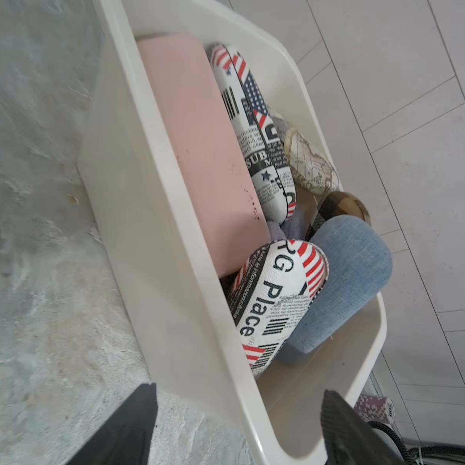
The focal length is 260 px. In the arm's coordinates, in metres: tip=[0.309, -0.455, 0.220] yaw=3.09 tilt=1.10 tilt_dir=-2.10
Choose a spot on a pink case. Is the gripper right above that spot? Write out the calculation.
Pink case: pixel (173, 55)
Where the gripper would land: (87, 382)
Offset right in the image ~ -0.032 m, ignoring height (the point only appears right of the landing spot because of the viewpoint)
Offset up in the image ~ 0.196 m
Image right, in the arm's axes = (cos(yaw), sin(yaw)) = (cos(3.09), sin(3.09)) = (-0.999, 0.052)
Image up, in the arm's axes = (-sin(yaw), cos(yaw)) = (-0.052, -0.999)
Move = offset right * image right + offset up * image up = -0.032 * (-0.999, 0.052) + 0.196 * (-0.052, -0.999) = (0.022, -0.197) m
New position = tip + move = (0.309, -0.455) + (0.022, -0.197) = (0.331, -0.652) m
Length of the move = sqrt(0.022**2 + (-0.197)**2) = 0.198 m
Lined up (within 0.02 m)? 0.198 >= 0.02, so no
